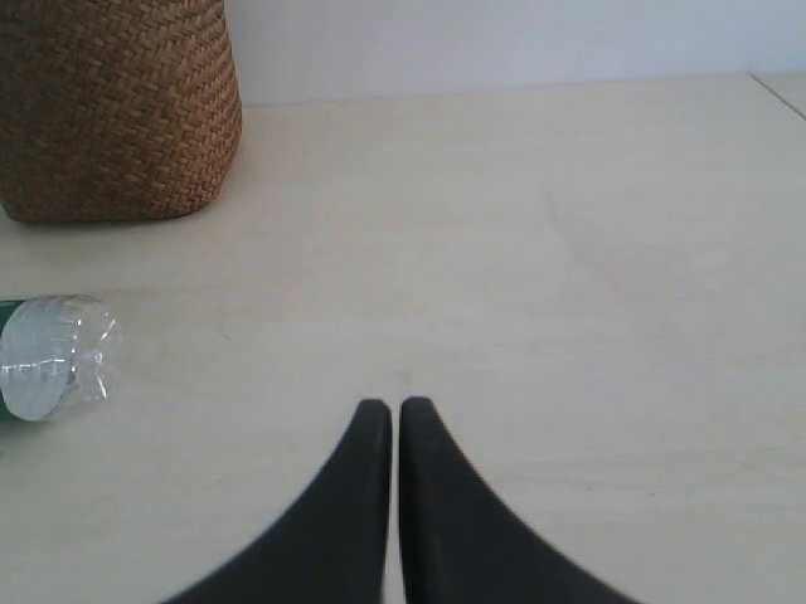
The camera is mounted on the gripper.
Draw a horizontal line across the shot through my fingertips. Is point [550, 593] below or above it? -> Point [550, 593] appears below the fingertips in the shot.
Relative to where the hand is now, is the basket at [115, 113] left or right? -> My answer: left.
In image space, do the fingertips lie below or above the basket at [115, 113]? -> The fingertips appear below the basket at [115, 113] in the photo.
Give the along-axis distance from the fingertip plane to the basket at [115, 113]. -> 0.328 m forward.
